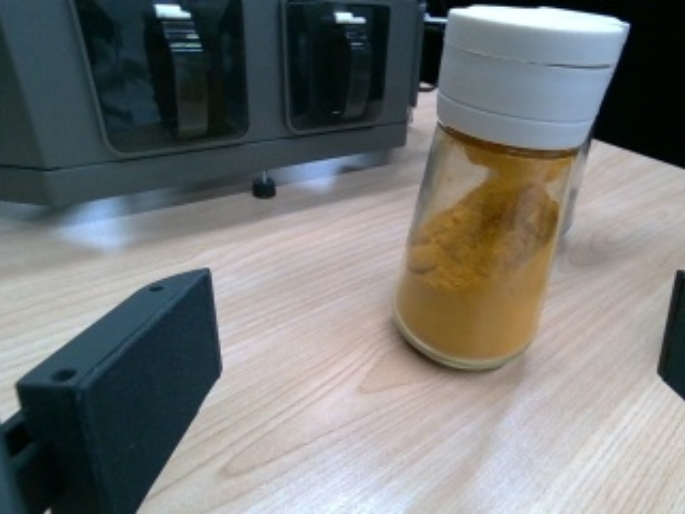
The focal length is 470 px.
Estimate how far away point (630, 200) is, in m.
0.413
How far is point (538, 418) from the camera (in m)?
0.191
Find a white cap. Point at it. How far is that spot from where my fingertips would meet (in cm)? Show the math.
Where the fingertips would meet: pixel (438, 284), depth: about 11.2 cm
White cap: pixel (529, 58), depth: about 14.1 cm
Ahead = object depth - fingertip depth = 14.1 - 11.2 = 2.9 cm
Right of the fingertips: about 3.1 cm
Down from the fingertips: about -6.7 cm
Distance = sqrt(ahead^2 + right^2 + down^2) = sqrt(2.9^2 + 3.1^2 + (-6.7)^2) = 7.9 cm
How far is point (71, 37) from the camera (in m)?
0.229
